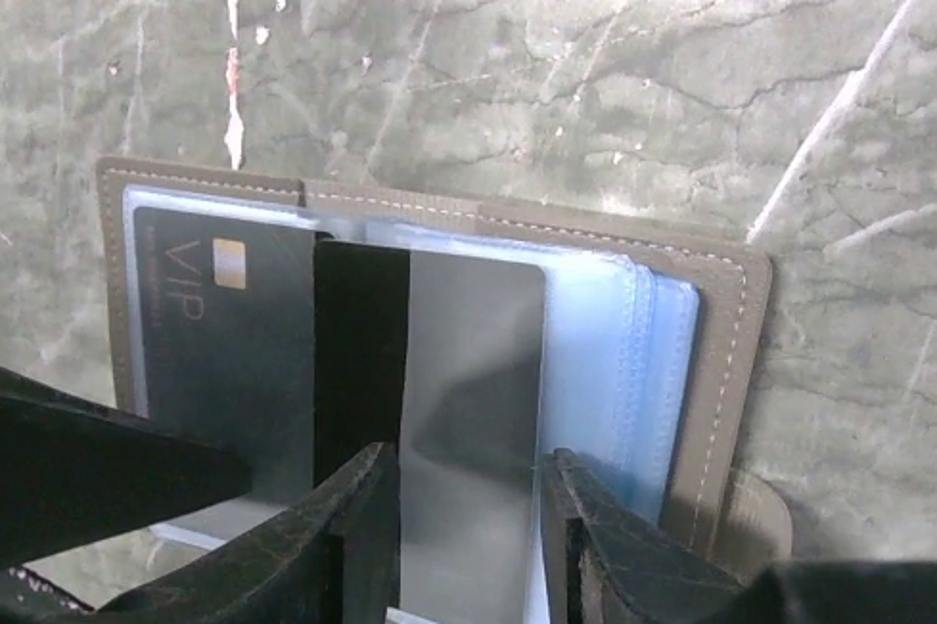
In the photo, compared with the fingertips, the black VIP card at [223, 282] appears higher.
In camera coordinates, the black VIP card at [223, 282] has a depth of 17.4 cm.
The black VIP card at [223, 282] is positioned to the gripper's left.
